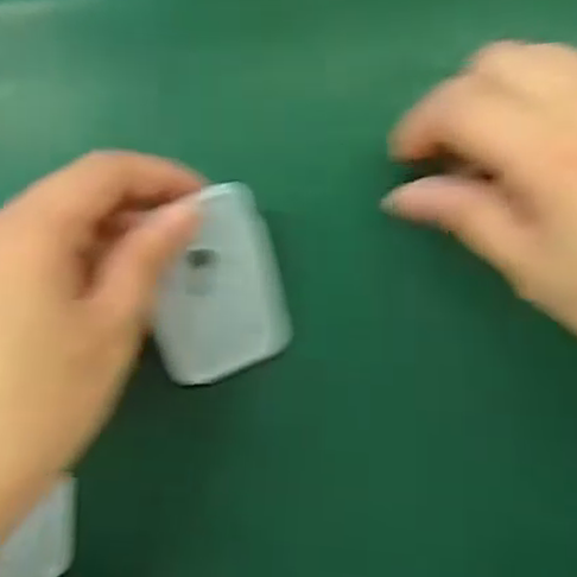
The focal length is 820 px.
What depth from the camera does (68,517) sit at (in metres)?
0.31

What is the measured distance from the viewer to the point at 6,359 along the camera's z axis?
22.3 cm

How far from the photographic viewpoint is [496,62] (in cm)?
26.1

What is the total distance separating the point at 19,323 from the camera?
226 mm

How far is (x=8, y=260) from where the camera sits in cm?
23.1

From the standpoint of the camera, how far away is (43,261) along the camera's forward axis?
233 millimetres

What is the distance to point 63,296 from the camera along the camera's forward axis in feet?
0.77

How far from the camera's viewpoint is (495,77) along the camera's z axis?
0.26 meters

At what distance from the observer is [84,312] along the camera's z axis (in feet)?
0.77
